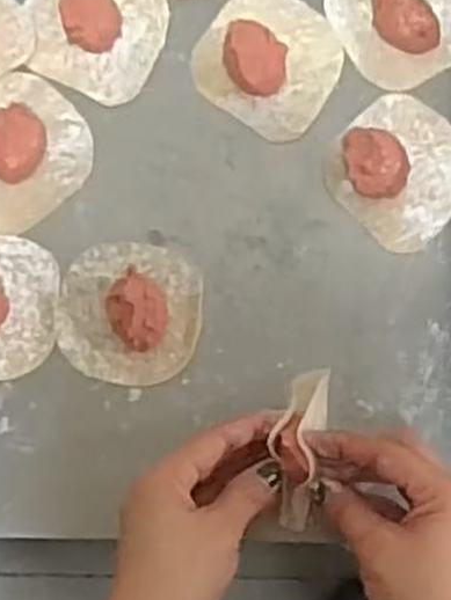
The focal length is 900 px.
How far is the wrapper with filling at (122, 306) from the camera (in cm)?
48.6
